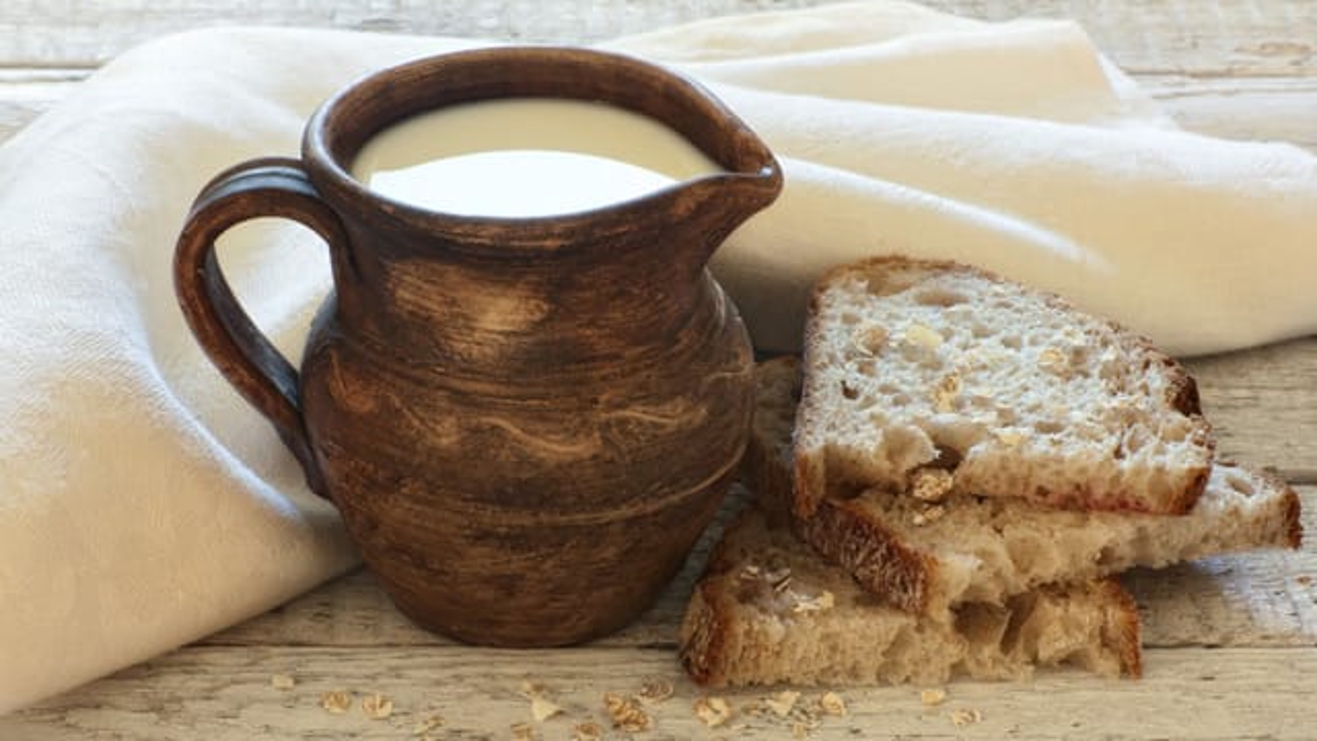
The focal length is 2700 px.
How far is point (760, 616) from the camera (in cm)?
67.5
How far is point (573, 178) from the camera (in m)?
0.65
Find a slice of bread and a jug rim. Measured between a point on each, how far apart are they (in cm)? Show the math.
Slice of bread: at (1001, 527), depth ≈ 68.5 cm
Jug rim: at (538, 83), depth ≈ 68.3 cm
Gap across the image ≈ 16.3 cm
Depth gap = 68.5 - 68.3 = 0.2 cm
Straight-line distance = √(gap across the image² + depth gap²) = √(16.3² + 0.2²) = 16.3 cm
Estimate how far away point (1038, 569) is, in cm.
68.4
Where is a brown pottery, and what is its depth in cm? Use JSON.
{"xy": [505, 357], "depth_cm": 63.0}
